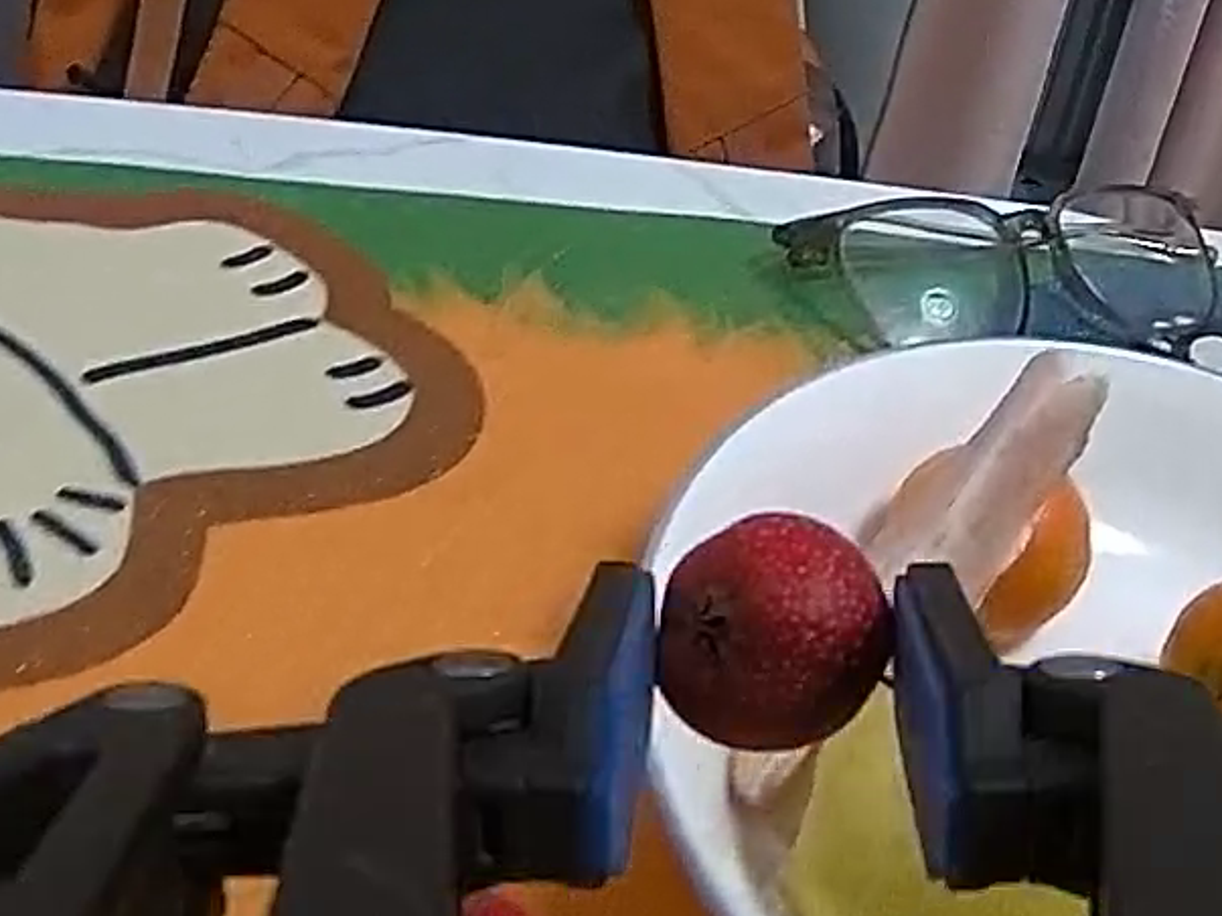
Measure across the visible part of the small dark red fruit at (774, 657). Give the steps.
Actual size ≈ 2.3 cm
Endpoints: (774, 513), (774, 748)
Size in pixels = 748 - 513 = 235 px
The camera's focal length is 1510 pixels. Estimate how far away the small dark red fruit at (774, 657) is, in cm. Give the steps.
Depth = focal length · actual size / size in pixels = 1510 · 2.3 / 235 = 14.8 cm
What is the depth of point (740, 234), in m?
0.429
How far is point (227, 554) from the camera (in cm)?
29.1
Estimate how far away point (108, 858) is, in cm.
7.3
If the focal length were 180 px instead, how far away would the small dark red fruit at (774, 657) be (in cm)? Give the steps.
Depth = focal length · actual size / size in pixels = 180 · 2.3 / 235 = 1.8 cm
